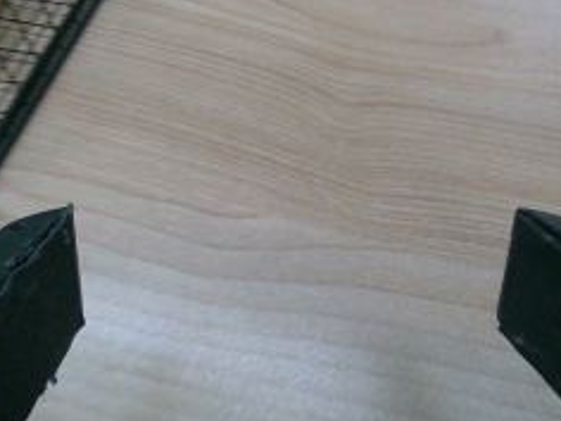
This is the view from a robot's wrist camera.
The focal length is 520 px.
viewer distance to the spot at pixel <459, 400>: 12.9 cm
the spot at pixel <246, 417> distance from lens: 12.5 cm
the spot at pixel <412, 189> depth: 15.7 cm
